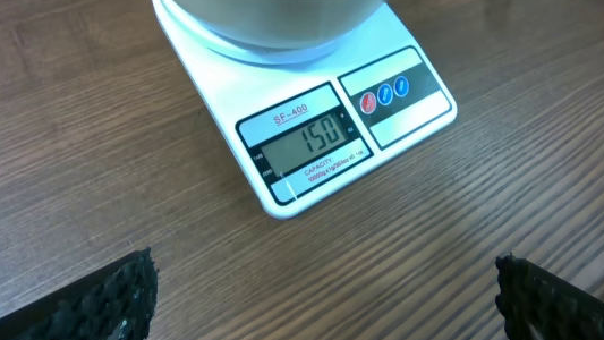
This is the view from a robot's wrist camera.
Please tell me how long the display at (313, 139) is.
approximately 5 centimetres
